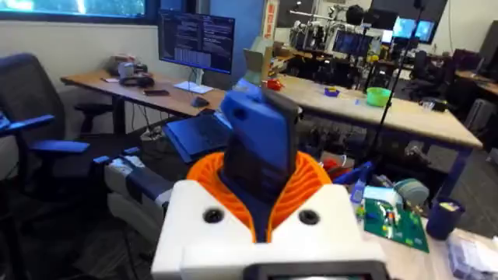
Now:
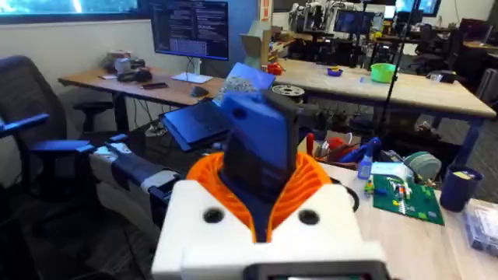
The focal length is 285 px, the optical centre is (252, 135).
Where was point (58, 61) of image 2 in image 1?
[62, 60]
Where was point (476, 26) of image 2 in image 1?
[468, 57]
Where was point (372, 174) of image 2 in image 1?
[364, 198]
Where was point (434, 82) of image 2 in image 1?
[426, 109]
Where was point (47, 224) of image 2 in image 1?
[35, 222]
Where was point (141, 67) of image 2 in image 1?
[143, 72]
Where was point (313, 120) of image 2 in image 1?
[307, 136]
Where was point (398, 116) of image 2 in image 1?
[389, 139]
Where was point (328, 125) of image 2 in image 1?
[322, 143]
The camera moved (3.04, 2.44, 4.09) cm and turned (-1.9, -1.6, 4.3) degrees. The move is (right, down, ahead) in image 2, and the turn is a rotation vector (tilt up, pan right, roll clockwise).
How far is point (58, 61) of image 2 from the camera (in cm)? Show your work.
Match in image 1: (62, 60)
Lens distortion: small
Corrected for the turn = (62, 60) rotated by (1.9, 1.6, -4.3) degrees = (66, 65)
Parallax in x = 66 - 58 = 8 px, too small to triangulate
Depth by eye: about 200.4 cm
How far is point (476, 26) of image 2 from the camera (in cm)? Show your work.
Match in image 1: (468, 57)
Lens distortion: small
Corrected for the turn = (468, 57) rotated by (1.9, 1.6, -4.3) degrees = (476, 28)
Parallax in y = 28 - 26 = 2 px, too small to triangulate
Depth by eye: about 508.6 cm
